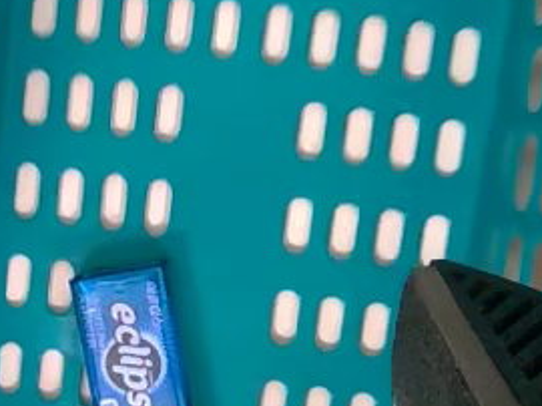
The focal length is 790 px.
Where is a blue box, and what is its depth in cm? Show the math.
Pixel: (123, 306)
Edge pixels: (89, 378), (180, 360)
Size in the image = √((180 − 89)² + (378 − 360)²) = 93 px
Physical size ≈ 3.5 cm
Depth = focal length × physical size / size in the image = 790 × 3.5 / 93 = 29.7 cm
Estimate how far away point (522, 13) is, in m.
0.286
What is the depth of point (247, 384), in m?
0.319
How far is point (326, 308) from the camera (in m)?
0.314
